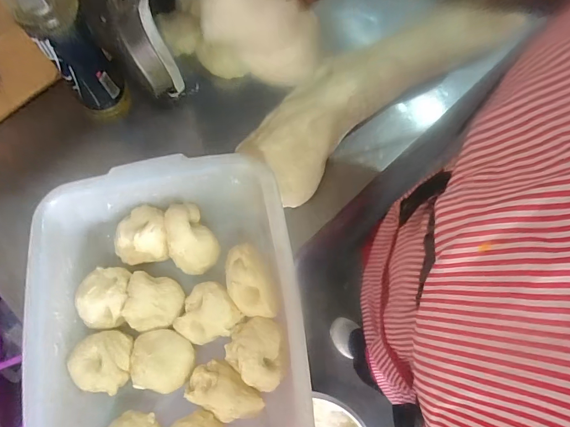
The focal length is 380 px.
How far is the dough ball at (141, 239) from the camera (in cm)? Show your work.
Opposite edges: (142, 205), (142, 264)
True size ≈ 7.1 cm
Size in pixels = 264 − 205 = 59 px
Distance from the camera = focal length × true size ÷ size in pixels = 380 × 7.1 ÷ 59 = 45.7 cm
